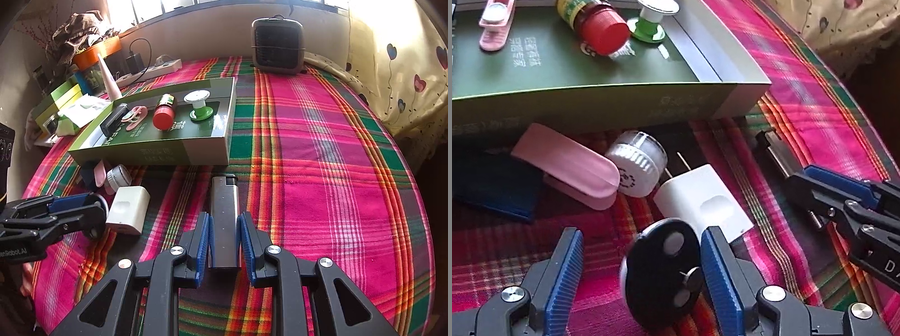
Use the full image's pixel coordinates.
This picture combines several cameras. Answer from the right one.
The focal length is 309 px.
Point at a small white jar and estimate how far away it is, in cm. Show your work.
Position in the image: (639, 161)
Opposite edges: (626, 131), (651, 192)
Apparent span = √((651 - 626)² + (192 - 131)²) = 66 px
True span ≈ 3.0 cm
Depth = focal length × true span / apparent span = 309 × 3.0 / 66 = 14.0 cm
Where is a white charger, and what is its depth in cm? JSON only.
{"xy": [703, 203], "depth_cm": 13.6}
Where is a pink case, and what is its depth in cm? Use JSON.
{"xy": [567, 163], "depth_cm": 12.3}
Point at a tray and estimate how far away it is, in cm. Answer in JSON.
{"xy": [541, 111], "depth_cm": 12.9}
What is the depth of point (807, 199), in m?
0.17
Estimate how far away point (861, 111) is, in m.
0.32
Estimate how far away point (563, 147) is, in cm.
12.5
